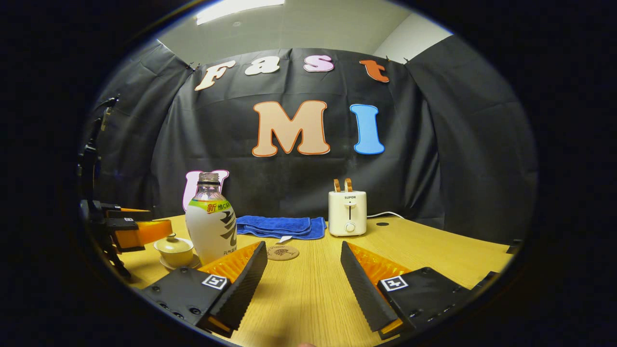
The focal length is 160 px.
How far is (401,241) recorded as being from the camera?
375 mm

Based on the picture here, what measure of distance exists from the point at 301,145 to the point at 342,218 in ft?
1.38

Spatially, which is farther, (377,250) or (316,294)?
(377,250)

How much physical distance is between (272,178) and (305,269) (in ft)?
1.73

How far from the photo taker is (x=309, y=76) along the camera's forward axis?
2.495ft

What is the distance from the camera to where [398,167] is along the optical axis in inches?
27.05

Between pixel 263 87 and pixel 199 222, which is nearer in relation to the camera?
pixel 199 222

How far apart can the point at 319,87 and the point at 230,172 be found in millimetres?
722

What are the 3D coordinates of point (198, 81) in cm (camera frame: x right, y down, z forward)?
(-84.9, -83.6, 72.2)

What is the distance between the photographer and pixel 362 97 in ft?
2.42

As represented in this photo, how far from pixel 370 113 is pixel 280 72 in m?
0.63

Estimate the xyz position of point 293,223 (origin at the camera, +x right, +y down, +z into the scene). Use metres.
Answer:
(-0.065, 0.209, 0.592)

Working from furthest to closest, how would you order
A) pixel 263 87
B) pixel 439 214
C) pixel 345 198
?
1. pixel 263 87
2. pixel 439 214
3. pixel 345 198

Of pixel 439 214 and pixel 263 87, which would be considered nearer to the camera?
pixel 439 214

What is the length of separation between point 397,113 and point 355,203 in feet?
2.19

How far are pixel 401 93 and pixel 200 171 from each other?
4.342 feet

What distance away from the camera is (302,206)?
2.404ft

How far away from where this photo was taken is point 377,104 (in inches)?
28.85

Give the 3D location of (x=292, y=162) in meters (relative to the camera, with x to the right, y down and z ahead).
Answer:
(-0.081, -0.078, 0.719)

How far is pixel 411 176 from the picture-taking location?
2.204 ft

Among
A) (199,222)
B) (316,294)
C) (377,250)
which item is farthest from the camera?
(377,250)

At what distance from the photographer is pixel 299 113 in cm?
71.5

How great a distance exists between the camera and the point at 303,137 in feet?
2.34
